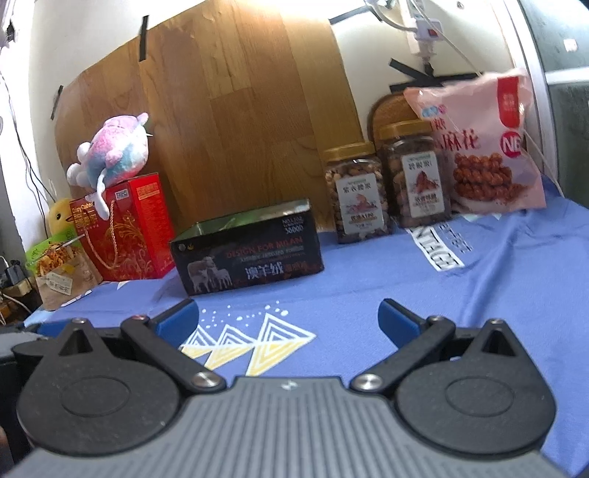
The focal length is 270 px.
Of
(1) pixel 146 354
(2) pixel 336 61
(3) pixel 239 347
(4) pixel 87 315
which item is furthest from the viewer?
(2) pixel 336 61

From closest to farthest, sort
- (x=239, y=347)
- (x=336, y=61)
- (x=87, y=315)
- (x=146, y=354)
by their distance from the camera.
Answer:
1. (x=146, y=354)
2. (x=239, y=347)
3. (x=87, y=315)
4. (x=336, y=61)

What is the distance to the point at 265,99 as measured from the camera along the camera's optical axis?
0.452 metres

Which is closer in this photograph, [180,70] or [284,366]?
[284,366]

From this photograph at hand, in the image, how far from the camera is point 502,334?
63 millimetres

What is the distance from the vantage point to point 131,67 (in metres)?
0.444

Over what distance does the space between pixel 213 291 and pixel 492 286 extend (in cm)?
33.1

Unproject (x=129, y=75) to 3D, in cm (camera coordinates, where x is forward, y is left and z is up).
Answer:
(45.1, 35.6, 36.0)

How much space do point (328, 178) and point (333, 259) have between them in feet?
0.418

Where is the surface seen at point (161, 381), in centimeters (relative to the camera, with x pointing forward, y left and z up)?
(5.1, 2.9, -3.3)

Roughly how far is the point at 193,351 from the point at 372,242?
28.0 cm

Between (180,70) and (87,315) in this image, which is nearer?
(87,315)

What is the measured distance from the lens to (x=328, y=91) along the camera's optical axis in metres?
0.439

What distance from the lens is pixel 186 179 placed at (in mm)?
527

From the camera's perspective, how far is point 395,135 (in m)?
0.380

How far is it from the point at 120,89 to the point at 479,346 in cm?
69.8

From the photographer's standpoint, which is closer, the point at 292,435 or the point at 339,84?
the point at 292,435

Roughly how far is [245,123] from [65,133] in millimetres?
519

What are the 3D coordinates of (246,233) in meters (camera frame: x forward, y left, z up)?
(0.334, 0.054, 0.005)

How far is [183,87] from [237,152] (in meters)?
0.183

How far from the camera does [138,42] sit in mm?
422

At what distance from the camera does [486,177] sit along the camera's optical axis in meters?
0.334

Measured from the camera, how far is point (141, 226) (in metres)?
0.435
